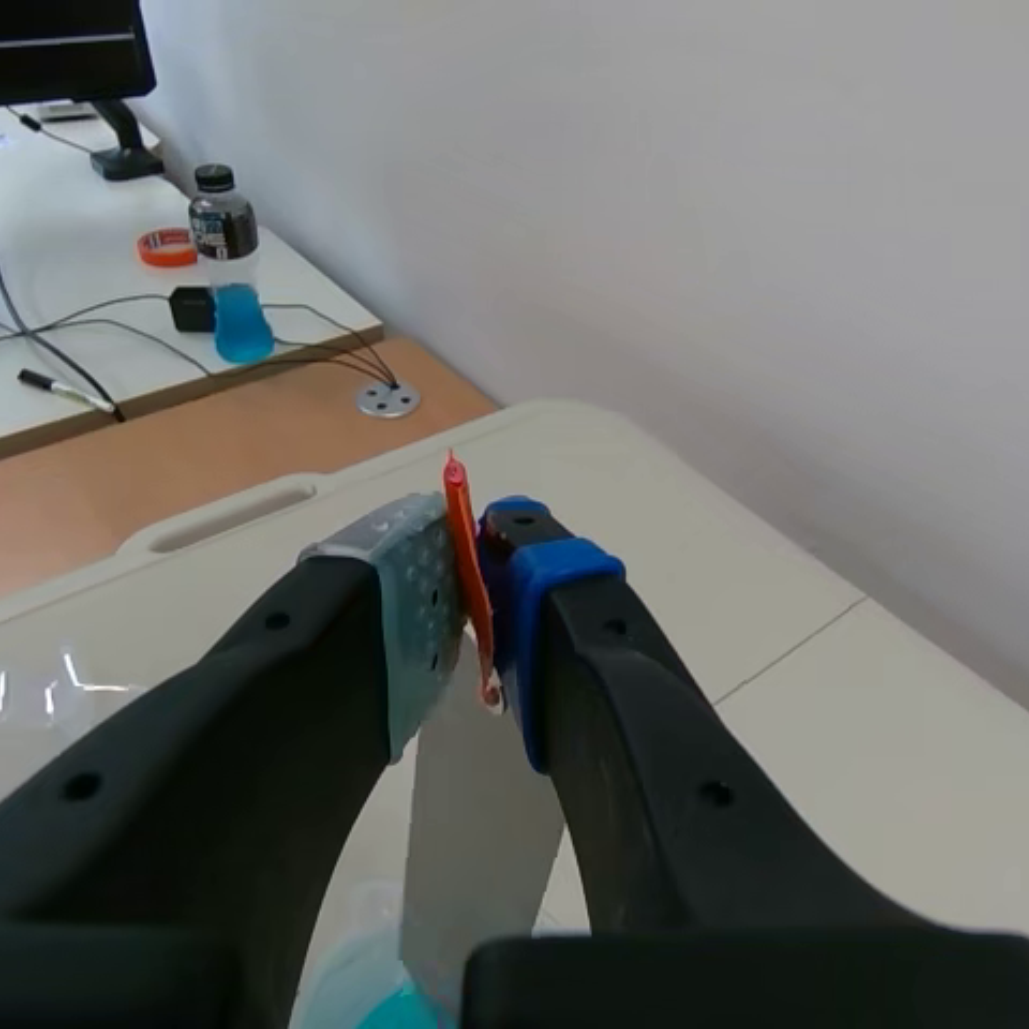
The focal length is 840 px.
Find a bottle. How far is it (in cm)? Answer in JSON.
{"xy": [224, 215], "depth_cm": 89.8}
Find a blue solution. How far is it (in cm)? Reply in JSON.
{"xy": [243, 326], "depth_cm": 100.3}
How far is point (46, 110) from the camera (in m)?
1.612
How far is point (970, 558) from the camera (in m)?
0.584
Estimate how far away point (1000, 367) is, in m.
0.518
